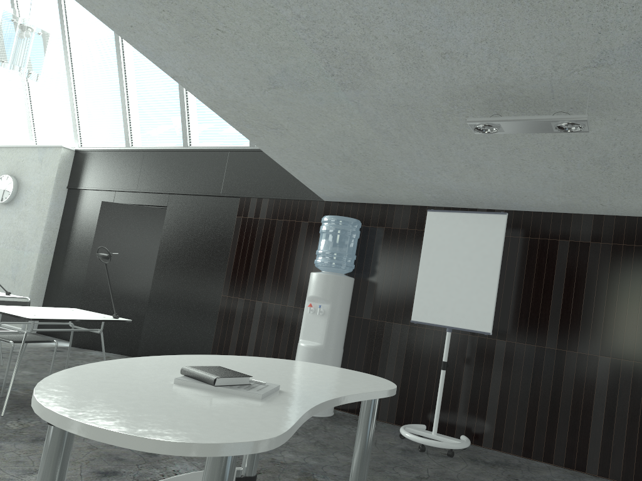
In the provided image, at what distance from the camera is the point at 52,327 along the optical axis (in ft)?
23.9

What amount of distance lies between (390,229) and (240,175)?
6.37ft

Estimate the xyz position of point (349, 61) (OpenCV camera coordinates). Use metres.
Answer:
(0.16, -0.99, 3.05)

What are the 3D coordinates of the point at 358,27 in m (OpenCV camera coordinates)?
(0.19, -1.05, 2.75)

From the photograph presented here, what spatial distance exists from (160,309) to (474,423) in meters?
3.71

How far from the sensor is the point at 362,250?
5348 millimetres

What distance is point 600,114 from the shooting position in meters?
3.03

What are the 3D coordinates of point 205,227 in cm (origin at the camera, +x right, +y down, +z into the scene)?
(-131, -15, 634)

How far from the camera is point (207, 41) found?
3171mm

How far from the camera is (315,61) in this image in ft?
10.3

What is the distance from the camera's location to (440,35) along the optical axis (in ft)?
8.76

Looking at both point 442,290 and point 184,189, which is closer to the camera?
point 442,290

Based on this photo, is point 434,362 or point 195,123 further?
point 195,123

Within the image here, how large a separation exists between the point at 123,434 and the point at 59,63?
7.58 meters

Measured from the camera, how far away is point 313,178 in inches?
199

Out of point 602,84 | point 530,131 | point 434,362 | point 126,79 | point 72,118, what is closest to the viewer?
point 602,84

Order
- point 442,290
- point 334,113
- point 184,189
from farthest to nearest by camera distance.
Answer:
point 184,189 → point 442,290 → point 334,113

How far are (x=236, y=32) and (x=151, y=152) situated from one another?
4264 millimetres

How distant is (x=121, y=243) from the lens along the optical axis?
678 centimetres

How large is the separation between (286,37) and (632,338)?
3347 millimetres

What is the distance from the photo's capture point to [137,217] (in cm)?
679

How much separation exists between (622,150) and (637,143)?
0.12 metres

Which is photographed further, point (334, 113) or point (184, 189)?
point (184, 189)
